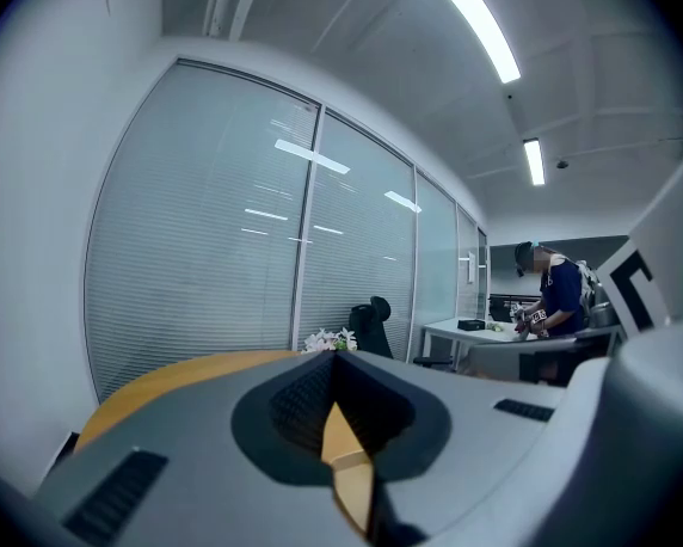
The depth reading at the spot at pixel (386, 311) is 1.094m.
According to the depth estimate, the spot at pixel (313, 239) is 0.993m from the camera.
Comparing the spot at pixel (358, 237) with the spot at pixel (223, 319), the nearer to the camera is the spot at pixel (223, 319).
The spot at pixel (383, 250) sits 1.323m from the camera.
